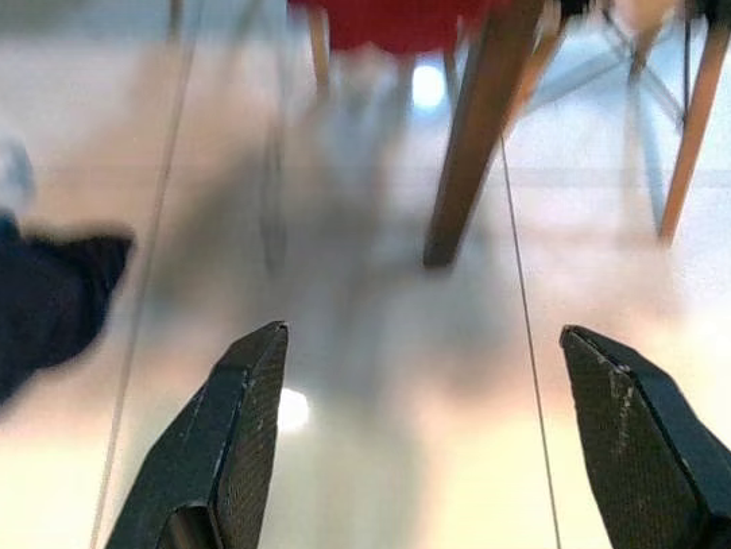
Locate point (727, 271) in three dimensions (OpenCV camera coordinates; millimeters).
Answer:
(590, -4, 874)

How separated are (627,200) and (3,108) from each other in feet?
3.553

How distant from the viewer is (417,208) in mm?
920

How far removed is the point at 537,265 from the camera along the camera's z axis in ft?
2.854

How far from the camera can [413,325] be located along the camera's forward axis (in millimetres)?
840

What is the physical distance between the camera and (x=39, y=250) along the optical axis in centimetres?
83.8

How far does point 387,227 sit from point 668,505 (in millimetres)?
836

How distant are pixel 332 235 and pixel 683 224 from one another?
1.927ft

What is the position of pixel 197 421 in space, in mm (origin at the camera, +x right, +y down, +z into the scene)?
(-24, 21, 78)

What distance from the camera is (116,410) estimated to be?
2.565ft

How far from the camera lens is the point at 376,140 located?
93.8cm

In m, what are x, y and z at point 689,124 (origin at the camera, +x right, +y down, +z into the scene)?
(0.515, -0.238, 0.851)

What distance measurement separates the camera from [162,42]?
3.215 ft

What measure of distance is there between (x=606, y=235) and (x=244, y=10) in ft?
2.490

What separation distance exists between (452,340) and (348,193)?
298 millimetres

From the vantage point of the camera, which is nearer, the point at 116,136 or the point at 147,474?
the point at 147,474

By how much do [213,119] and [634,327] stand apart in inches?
30.66

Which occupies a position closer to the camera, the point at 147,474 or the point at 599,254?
the point at 147,474

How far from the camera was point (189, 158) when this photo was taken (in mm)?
920

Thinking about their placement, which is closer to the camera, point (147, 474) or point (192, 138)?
point (147, 474)

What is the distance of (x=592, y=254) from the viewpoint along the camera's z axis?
0.879 metres
